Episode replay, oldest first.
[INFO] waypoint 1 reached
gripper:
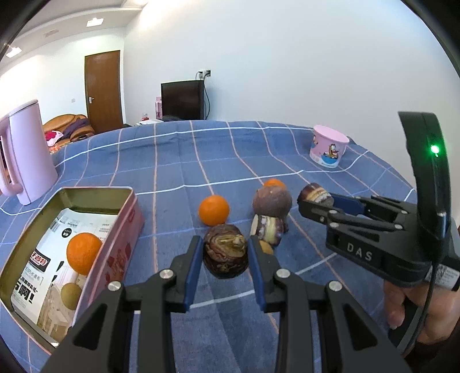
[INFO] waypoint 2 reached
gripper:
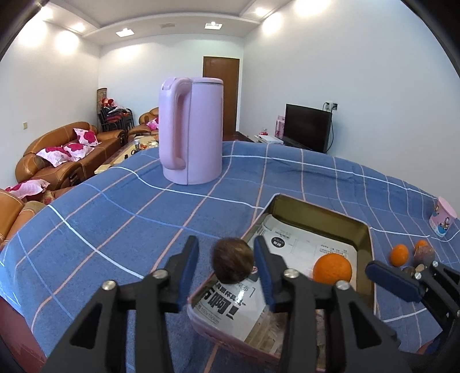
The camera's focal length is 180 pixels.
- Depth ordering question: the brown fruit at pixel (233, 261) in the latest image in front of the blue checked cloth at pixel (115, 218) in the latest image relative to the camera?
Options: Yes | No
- Yes
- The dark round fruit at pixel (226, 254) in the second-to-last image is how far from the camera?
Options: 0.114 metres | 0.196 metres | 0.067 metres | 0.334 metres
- 0.114 metres
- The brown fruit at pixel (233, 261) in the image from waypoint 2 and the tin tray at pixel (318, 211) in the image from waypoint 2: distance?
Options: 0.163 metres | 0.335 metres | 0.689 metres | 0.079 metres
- 0.163 metres
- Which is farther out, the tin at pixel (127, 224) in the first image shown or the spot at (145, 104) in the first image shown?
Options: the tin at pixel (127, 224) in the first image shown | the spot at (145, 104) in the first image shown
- the spot at (145, 104) in the first image shown
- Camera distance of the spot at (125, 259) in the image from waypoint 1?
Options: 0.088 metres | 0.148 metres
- 0.148 metres
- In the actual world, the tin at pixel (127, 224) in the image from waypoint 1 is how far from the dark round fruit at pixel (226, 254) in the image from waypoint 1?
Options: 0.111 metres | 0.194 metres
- 0.111 metres
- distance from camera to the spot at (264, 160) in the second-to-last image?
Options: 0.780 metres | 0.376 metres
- 0.376 metres
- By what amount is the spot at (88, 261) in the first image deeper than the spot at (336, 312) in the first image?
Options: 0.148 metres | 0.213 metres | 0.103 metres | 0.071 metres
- 0.071 metres
